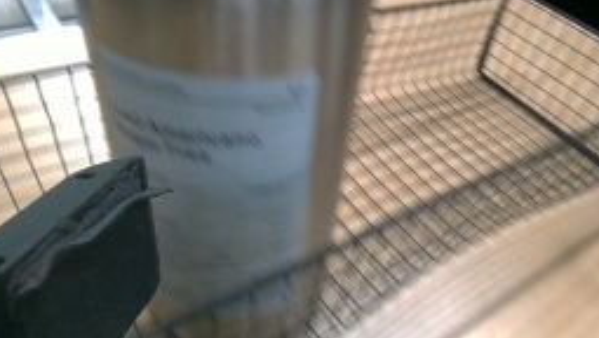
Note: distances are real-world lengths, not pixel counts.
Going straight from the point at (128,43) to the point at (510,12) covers 47.9 centimeters.
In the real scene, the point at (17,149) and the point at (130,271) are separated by 27.0 centimeters, point to point.
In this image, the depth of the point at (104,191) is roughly 8.1 centimeters.
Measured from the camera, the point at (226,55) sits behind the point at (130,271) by 4.7 centimeters.
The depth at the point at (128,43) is 13.4 centimeters.
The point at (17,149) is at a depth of 31.3 centimeters.
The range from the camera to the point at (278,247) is 18.1 centimeters.
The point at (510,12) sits 51.3 centimeters from the camera.
